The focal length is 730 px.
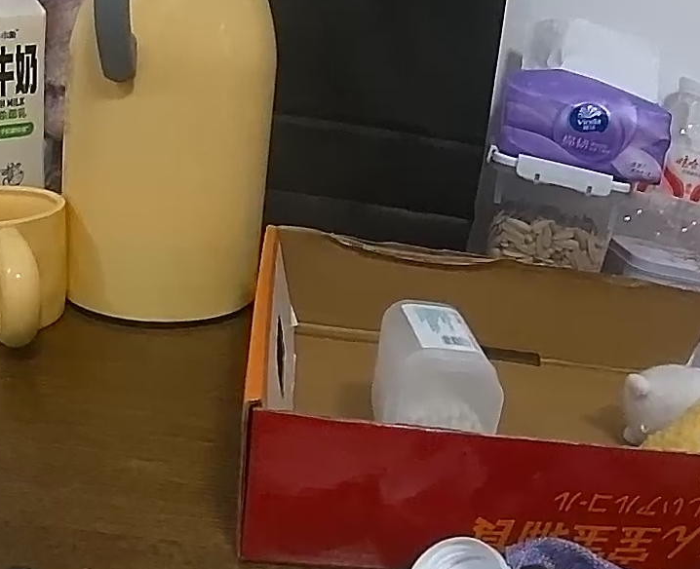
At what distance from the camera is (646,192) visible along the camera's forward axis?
2.161 ft

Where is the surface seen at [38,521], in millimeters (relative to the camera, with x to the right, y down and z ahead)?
(-128, 96, 269)

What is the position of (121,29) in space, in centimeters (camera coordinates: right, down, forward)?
(-12.3, -14.7, 37.8)

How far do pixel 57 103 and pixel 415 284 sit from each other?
31.3 cm

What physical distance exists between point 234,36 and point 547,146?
0.264 m

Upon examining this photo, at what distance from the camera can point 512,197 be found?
0.584m

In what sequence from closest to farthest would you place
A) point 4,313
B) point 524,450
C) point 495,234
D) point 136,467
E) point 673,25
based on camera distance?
point 524,450 < point 136,467 < point 4,313 < point 495,234 < point 673,25

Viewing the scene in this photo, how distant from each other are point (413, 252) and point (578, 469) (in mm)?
232

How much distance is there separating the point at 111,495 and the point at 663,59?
0.648 metres

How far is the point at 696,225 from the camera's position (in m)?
0.673

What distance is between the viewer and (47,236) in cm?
42.2

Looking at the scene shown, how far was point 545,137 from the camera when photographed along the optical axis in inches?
22.03

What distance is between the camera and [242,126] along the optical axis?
457 millimetres

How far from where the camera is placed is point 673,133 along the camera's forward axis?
0.670 m

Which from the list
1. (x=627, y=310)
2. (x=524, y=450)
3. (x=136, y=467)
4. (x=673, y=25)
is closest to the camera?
(x=524, y=450)

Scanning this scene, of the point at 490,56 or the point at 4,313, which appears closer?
the point at 4,313

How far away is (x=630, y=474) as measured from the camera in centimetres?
26.0

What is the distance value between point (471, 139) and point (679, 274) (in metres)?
0.218

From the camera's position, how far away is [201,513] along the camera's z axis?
0.293 m

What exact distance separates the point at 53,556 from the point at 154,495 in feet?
0.191

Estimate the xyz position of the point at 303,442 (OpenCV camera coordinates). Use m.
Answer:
(-0.016, 0.054, 0.246)

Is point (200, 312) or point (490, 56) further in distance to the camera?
point (490, 56)

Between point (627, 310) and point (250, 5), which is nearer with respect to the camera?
point (250, 5)
